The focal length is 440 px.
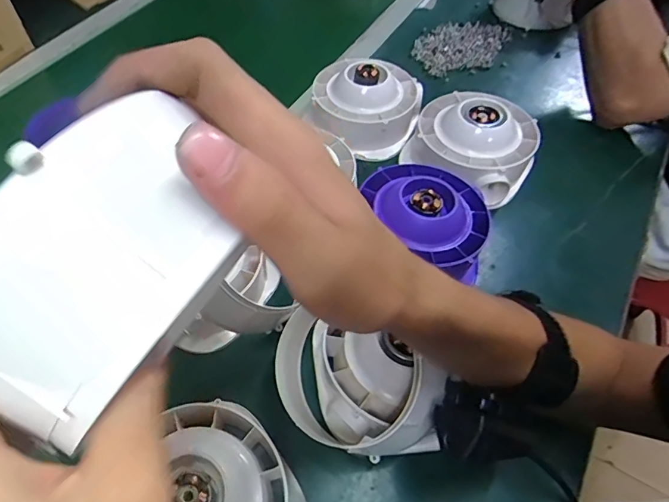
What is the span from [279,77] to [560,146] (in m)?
1.420

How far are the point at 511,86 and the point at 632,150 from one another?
0.165 m

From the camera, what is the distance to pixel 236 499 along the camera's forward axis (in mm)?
294

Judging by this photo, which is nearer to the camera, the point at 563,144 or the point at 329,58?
the point at 563,144

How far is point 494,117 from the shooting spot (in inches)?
20.28

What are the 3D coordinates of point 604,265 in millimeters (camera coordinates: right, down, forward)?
(273, 15, 508)

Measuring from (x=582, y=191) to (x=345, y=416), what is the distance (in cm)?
38.6

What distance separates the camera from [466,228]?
445 mm

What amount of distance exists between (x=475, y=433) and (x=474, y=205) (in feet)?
0.819

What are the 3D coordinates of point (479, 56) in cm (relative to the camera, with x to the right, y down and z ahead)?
(20.4, -28.4, 69.2)

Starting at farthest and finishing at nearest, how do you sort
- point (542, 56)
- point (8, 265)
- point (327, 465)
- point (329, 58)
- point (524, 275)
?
point (329, 58)
point (542, 56)
point (524, 275)
point (327, 465)
point (8, 265)

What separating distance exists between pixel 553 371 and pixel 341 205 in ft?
0.666

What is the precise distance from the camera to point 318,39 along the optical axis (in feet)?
5.302

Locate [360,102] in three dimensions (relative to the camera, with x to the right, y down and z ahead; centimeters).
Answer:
(2.7, -17.9, 54.6)

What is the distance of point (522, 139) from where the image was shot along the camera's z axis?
528 millimetres

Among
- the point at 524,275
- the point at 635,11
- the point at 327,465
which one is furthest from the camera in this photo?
the point at 635,11

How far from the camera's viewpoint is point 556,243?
514mm

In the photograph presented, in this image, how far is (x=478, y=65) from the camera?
686mm

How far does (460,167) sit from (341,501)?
347 mm

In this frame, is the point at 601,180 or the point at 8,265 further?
the point at 601,180

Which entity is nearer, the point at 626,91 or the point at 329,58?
the point at 626,91

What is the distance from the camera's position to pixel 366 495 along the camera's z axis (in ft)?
1.145

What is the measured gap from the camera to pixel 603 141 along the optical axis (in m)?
0.611
